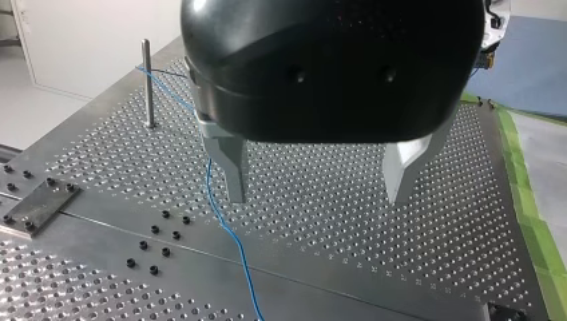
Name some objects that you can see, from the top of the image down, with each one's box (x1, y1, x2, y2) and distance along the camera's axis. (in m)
1. metal post: [142, 39, 155, 128], 0.723 m
2. metal plate: [12, 72, 547, 320], 0.617 m
3. green tape: [496, 106, 567, 321], 0.598 m
4. metal plate: [0, 178, 80, 238], 0.528 m
5. metal plate: [0, 215, 417, 321], 0.480 m

